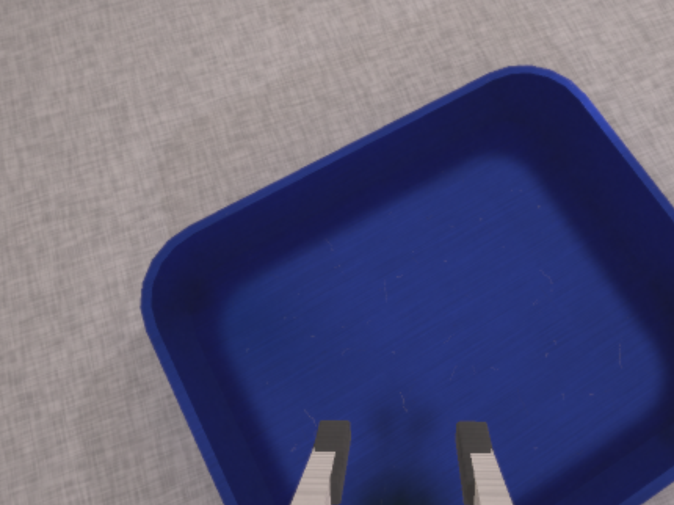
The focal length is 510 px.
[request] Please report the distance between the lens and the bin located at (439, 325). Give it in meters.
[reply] 0.284 metres
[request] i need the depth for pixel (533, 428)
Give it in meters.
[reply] 0.261 metres
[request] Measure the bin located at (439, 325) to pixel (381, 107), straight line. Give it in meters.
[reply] 0.149 metres
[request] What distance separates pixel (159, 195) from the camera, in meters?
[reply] 0.333 metres
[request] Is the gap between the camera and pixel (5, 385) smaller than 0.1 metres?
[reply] no
